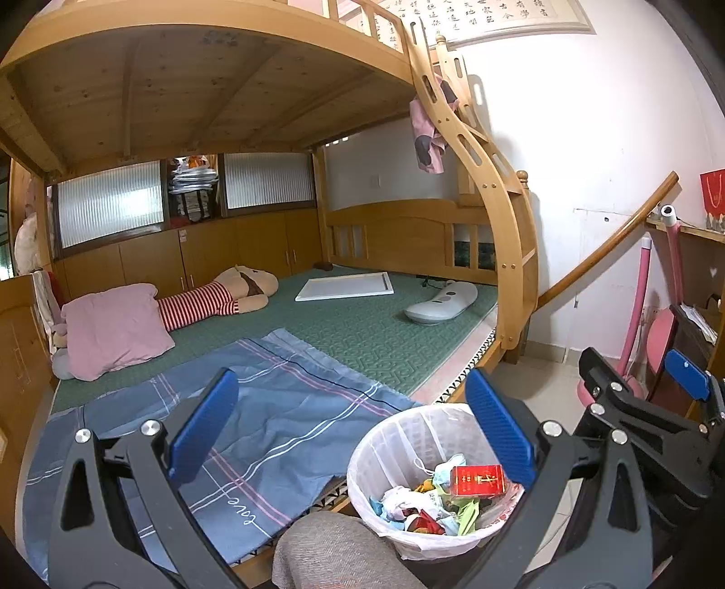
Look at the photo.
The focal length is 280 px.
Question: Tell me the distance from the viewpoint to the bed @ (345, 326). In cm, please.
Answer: 103.8cm.

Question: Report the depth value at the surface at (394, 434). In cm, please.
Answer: 44.3cm.

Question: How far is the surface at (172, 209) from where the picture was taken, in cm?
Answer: 144.3cm.

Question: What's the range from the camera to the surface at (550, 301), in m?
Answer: 1.132m.

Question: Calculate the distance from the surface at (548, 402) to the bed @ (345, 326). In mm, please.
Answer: 935mm.

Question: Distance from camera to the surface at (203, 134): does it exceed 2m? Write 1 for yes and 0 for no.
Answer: 0

